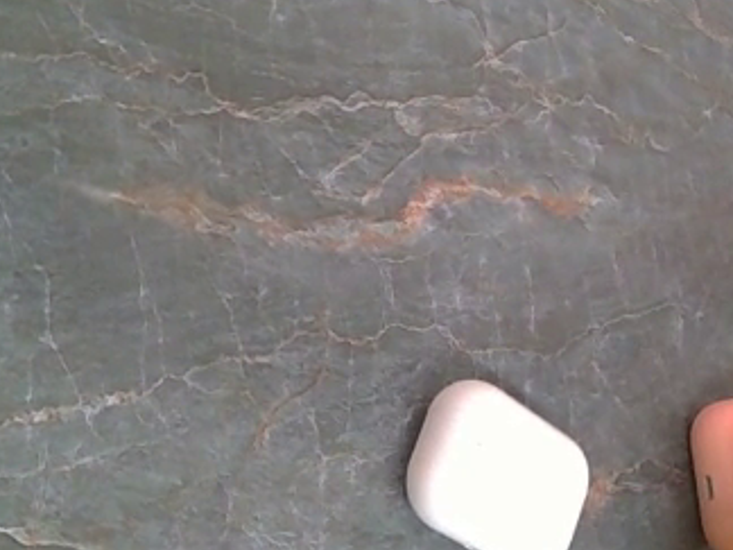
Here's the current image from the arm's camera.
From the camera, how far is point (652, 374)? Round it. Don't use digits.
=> Thirty-two centimetres.
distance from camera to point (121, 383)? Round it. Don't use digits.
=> Twenty-one centimetres.
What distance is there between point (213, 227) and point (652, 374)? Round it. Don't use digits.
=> Seventeen centimetres.
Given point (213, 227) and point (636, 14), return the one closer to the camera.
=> Point (213, 227).
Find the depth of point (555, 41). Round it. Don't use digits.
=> Thirty-two centimetres.
